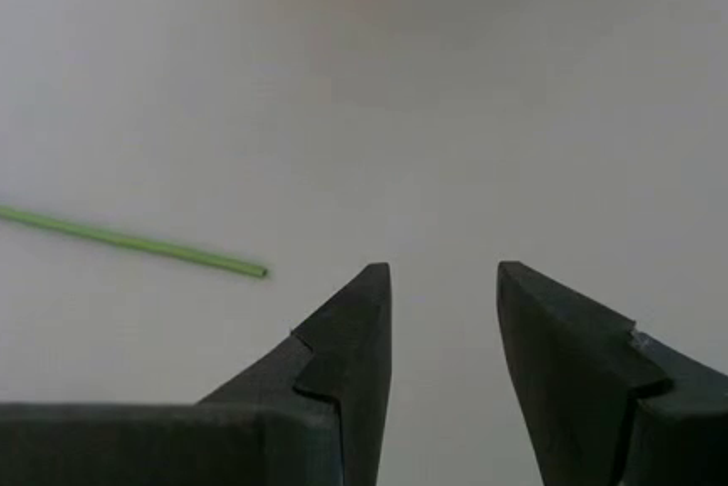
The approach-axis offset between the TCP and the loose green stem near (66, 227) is 5 in.
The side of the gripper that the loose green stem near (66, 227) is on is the left.
